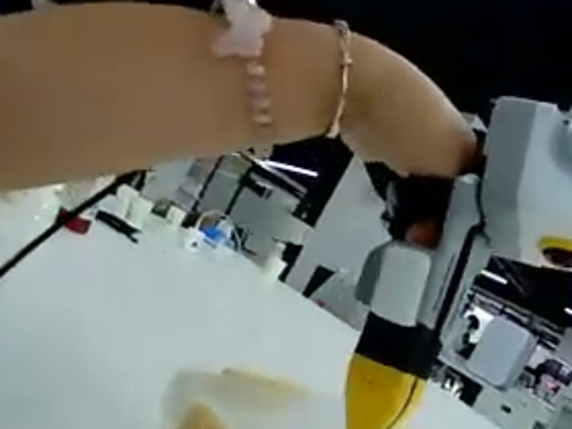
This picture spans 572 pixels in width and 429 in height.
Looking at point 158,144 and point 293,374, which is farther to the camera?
point 293,374

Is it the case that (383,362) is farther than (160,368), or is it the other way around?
(160,368)

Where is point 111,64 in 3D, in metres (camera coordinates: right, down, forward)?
(-0.069, -0.063, 0.157)

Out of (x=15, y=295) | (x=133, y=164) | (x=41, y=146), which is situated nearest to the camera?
(x=41, y=146)

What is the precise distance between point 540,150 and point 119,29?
0.181 meters

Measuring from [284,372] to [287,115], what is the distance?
435 millimetres

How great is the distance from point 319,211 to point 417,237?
12.819 ft

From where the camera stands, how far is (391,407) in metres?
0.165

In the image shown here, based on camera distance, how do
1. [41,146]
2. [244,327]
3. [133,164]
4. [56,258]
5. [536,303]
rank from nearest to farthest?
[41,146] < [133,164] < [56,258] < [244,327] < [536,303]

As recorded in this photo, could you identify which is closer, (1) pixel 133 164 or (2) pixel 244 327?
(1) pixel 133 164

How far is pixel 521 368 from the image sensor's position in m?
2.308

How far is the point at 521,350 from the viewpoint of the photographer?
7.324 feet

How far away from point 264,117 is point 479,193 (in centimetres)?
9.7

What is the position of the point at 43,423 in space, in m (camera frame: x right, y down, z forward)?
(-0.141, 0.111, 0.196)

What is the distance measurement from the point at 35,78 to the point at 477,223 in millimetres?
197

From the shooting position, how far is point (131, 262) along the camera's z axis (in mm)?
724

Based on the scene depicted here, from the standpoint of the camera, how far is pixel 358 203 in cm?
367.5

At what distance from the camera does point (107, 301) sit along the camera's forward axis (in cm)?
46.0

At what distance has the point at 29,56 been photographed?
0.145 m

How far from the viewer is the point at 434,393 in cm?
97.8

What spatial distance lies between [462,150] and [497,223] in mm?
37

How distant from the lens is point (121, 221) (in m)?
1.047

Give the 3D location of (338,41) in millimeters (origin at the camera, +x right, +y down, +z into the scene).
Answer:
(23, -82, 189)
